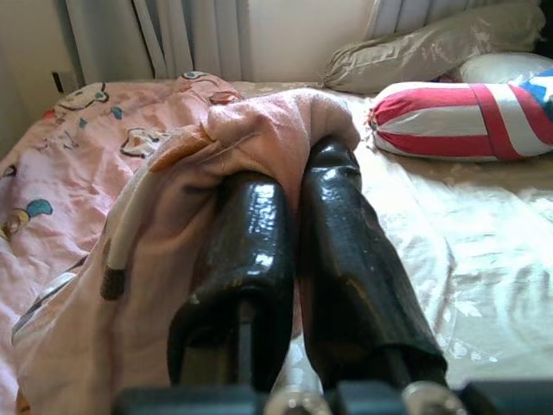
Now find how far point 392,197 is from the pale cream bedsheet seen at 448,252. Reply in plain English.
About 193 mm apart.
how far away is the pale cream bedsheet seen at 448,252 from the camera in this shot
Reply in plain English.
Roughly 680 mm from the viewpoint.
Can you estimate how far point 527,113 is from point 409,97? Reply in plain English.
Roughly 302 mm in a straight line.
